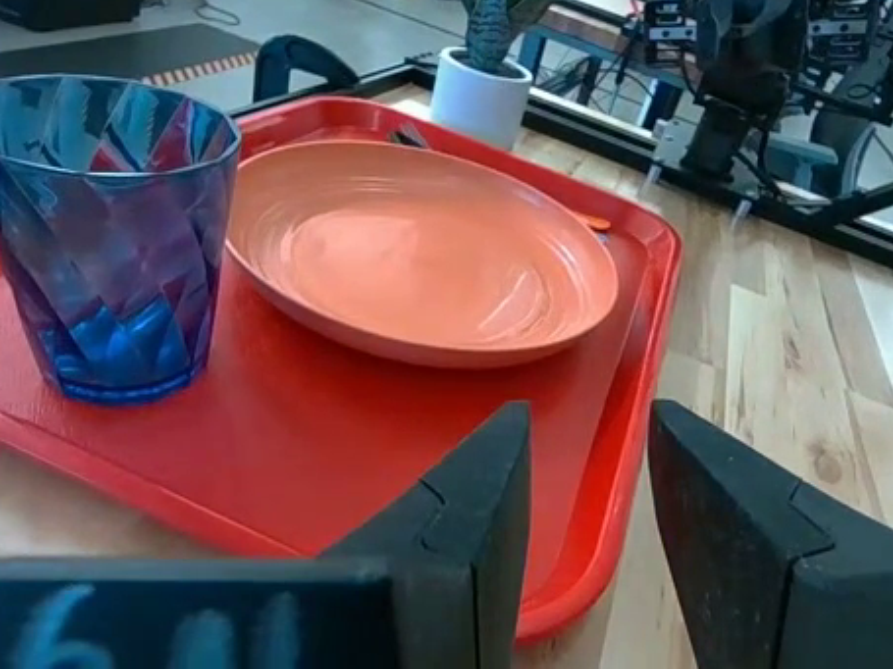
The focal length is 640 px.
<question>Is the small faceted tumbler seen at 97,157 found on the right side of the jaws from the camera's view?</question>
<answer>No</answer>
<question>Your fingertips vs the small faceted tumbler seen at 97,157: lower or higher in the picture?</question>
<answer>Lower</answer>
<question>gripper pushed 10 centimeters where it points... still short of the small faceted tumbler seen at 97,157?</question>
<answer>Yes</answer>
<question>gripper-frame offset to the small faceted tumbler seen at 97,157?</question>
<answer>19.4 centimeters to the left, 3.0 centimeters up, 17.1 centimeters forward</answer>
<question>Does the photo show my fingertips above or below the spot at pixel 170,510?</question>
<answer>Above</answer>
